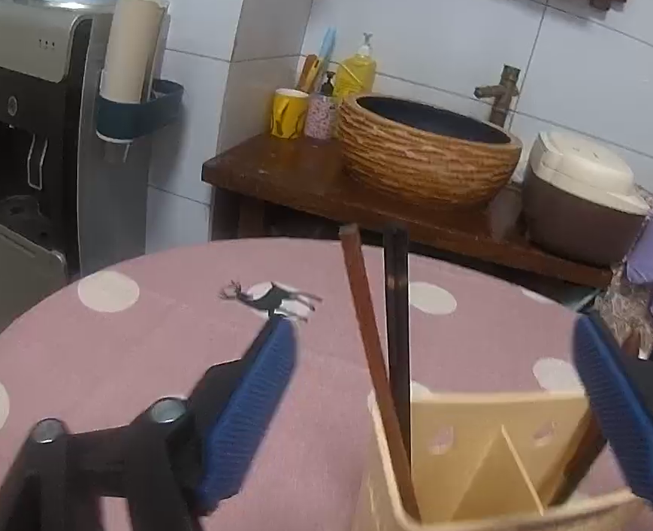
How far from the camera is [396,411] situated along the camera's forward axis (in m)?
0.189

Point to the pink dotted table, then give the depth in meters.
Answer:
(118,368), 0.373 meters

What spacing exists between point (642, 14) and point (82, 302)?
131.9 cm

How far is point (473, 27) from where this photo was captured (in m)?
0.998

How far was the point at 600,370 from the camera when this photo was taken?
0.092 m

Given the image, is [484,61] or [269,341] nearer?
[269,341]

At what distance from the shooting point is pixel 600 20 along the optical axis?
35.19 inches

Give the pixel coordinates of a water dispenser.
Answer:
(51, 136)

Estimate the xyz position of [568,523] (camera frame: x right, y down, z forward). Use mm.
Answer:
(93, 116, 155)

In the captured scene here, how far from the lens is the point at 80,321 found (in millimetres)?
408

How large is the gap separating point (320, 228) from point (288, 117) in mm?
331

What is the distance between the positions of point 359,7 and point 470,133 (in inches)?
17.60

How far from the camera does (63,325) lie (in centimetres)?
39.7

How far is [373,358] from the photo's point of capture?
0.180 metres

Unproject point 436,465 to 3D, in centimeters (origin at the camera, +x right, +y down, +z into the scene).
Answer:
(5.2, 10.6, 22.1)

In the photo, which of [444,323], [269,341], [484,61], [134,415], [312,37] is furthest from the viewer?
[312,37]

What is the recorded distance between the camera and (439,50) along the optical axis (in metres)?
1.045

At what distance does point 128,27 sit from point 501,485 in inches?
28.50

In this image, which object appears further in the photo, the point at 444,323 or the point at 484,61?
the point at 484,61
